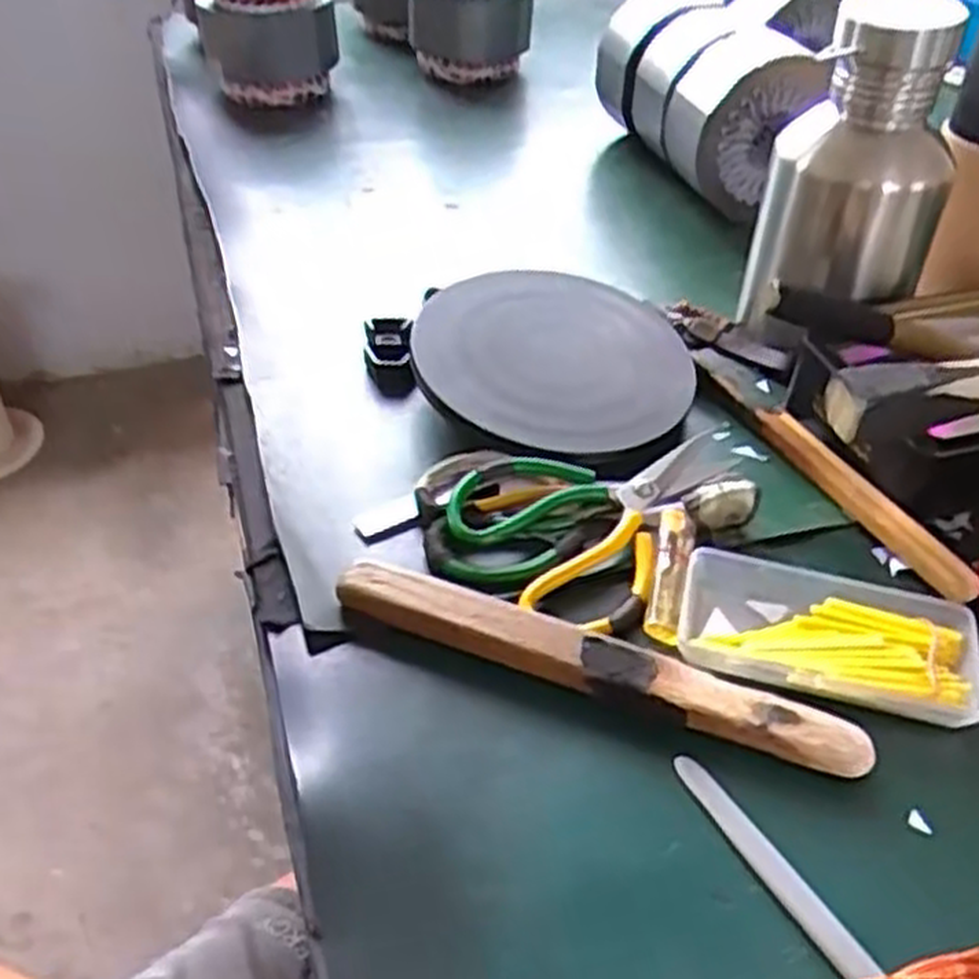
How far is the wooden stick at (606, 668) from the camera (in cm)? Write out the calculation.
Opposite edges: (338, 578), (877, 758)
Actual size across the line of sight: about 29.0 cm
Size in pixels = sqrt((877 - 338)^2 + (758 - 578)^2) = 568 px
Focal length: about 990 px
Distance = focal length * actual size / size in pixels = 990 * 29.0 / 568 = 50.5 cm
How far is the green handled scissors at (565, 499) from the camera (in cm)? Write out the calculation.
Opposite edges: (447, 580), (722, 429)
Actual size across the line of sight: about 19.2 cm
Size in pixels = sqrt((722 - 447)^2 + (580 - 429)^2) = 314 px
Distance = focal length * actual size / size in pixels = 990 * 19.2 / 314 = 60.5 cm
